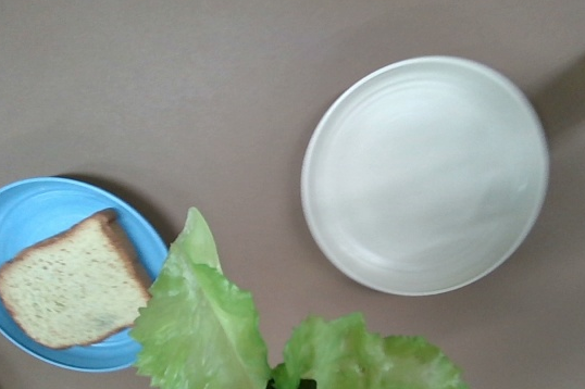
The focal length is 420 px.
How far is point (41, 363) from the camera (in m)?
0.452
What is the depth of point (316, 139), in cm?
33.6
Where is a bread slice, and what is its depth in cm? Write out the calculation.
Pixel: (73, 289)
Edges: (49, 238), (102, 339)
Span in pixels = sqrt((102 - 49)^2 + (339 - 238)^2) = 114 px
Real span: about 10.7 cm
Depth = focal length * real span / span in pixels = 420 * 10.7 / 114 = 39.4 cm
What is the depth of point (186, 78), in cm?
34.7
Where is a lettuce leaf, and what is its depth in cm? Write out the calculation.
Pixel: (203, 353)
Edges: (136, 366), (250, 296)
Span in pixels = sqrt((250 - 136)^2 + (366 - 296)^2) = 134 px
Real span: about 5.3 cm
Depth = focal length * real span / span in pixels = 420 * 5.3 / 134 = 16.6 cm
